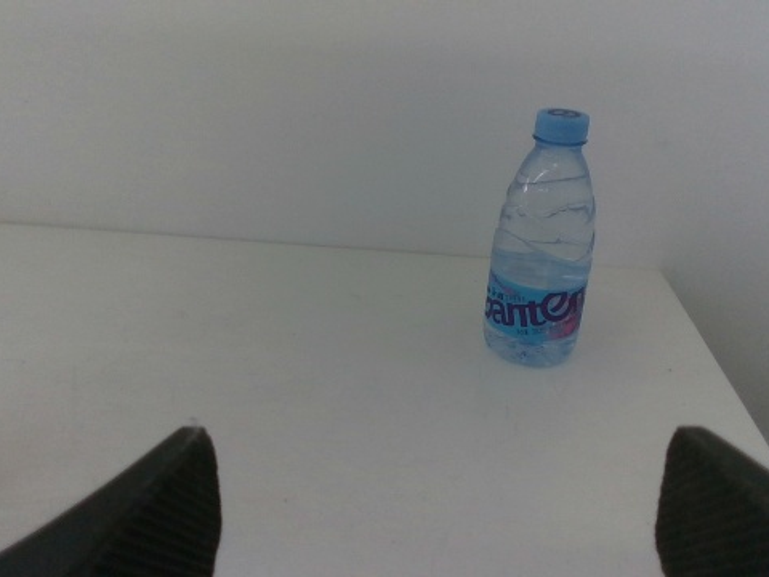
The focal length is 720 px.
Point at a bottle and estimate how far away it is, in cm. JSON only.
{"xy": [542, 247], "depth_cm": 44.8}
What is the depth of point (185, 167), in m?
0.633
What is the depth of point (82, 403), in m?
0.420
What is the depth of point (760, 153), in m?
0.599
